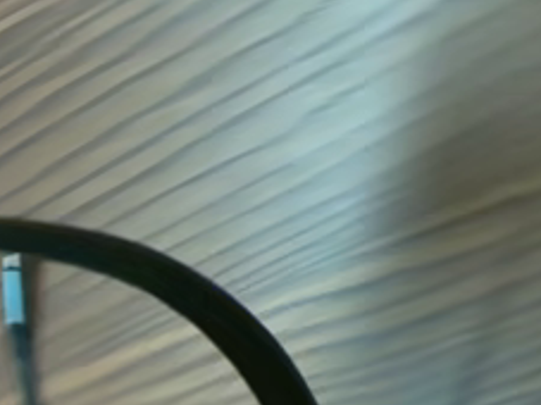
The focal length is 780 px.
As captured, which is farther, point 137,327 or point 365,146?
point 137,327

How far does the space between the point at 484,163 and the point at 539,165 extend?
18 mm

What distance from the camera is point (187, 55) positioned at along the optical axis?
0.870ft

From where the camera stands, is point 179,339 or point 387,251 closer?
point 387,251

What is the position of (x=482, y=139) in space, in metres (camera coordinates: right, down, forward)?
(0.071, -0.021, 0.250)

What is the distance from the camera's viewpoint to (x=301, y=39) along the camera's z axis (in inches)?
10.10

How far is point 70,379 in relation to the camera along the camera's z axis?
0.29m

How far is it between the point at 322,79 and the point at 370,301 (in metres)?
0.08

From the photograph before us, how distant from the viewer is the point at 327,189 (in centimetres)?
26.3

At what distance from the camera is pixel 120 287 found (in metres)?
0.28

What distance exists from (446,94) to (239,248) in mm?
89

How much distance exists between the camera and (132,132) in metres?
0.27

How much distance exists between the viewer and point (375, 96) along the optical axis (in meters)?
0.26

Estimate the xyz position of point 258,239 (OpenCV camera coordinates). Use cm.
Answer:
(-0.3, 1.3, 27.1)

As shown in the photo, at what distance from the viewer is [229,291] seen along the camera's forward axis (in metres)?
0.28

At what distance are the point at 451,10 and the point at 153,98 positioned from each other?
0.10 m

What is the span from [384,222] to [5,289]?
0.458 feet

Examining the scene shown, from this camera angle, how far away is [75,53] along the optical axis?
273 millimetres

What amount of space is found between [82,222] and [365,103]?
10.9cm

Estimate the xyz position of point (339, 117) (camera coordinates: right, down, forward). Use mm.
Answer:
(24, -28, 258)
